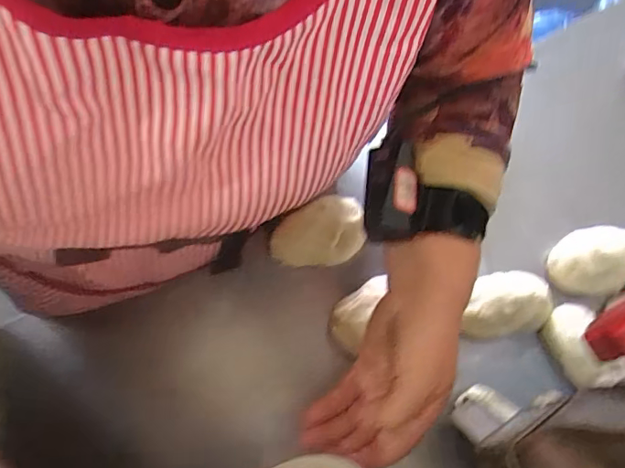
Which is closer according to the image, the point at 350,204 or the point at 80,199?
the point at 80,199

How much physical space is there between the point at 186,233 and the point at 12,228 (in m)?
0.109

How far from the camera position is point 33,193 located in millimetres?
312

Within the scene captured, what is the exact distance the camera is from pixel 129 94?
0.284 metres

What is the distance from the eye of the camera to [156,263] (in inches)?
15.90

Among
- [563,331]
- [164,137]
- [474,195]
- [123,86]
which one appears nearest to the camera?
[123,86]

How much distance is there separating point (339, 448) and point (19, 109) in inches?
11.27

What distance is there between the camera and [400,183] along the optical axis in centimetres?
34.6

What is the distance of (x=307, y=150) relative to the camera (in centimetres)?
32.5

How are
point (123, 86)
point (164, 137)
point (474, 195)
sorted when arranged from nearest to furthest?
point (123, 86) → point (164, 137) → point (474, 195)

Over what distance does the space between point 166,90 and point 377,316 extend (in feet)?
0.682

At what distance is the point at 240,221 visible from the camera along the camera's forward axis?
346 millimetres

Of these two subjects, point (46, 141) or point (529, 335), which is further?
point (529, 335)

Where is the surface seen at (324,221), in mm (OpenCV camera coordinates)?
(11, -12, 492)

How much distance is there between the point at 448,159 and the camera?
14.21 inches

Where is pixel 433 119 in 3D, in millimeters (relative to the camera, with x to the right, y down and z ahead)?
(87, -82, 370)

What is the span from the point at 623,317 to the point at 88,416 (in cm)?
53.8

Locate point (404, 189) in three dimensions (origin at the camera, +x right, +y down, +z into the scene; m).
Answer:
(0.061, -0.030, 0.346)

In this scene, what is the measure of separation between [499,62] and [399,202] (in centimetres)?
12.4

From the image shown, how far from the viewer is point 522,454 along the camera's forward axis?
0.243m

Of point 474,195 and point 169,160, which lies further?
point 474,195

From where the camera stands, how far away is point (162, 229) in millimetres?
342

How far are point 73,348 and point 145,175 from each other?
0.347 metres
